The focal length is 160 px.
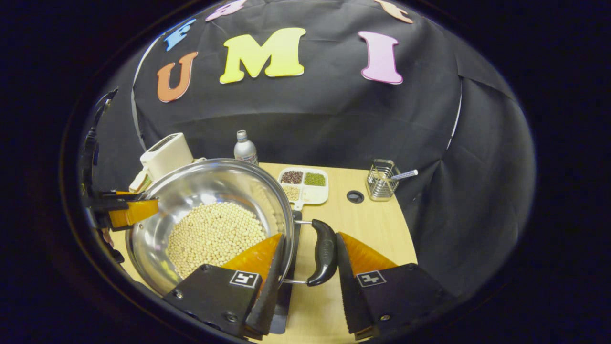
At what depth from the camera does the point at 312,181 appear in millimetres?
484

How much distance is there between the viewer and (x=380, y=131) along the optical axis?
0.564 metres

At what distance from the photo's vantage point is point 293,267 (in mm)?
259

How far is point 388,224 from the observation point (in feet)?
1.152

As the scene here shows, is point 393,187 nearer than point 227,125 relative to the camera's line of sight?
Yes

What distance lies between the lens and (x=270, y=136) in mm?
635

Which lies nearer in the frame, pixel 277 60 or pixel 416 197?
pixel 277 60

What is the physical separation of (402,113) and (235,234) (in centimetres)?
69.7

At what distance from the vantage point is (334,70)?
0.432 metres

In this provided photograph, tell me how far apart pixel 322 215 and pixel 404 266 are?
327 millimetres

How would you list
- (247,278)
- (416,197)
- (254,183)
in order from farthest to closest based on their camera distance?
(416,197) > (254,183) > (247,278)

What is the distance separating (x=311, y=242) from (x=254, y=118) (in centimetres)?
56.7

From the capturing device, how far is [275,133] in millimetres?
622

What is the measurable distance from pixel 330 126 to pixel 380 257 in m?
0.576

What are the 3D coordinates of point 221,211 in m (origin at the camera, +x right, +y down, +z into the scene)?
(-0.141, 0.068, 0.220)

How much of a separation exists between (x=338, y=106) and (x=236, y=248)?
1.915 feet

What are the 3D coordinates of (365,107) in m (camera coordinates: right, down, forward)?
(0.229, -0.300, 0.510)

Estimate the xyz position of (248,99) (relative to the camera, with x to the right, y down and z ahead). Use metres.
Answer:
(-0.239, -0.354, 0.529)

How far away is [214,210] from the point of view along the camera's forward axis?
221 mm

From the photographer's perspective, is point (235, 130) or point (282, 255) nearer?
point (282, 255)

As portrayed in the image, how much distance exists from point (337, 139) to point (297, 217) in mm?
424

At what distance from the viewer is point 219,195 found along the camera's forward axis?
0.771 feet

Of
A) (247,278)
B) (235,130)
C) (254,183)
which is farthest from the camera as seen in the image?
(235,130)
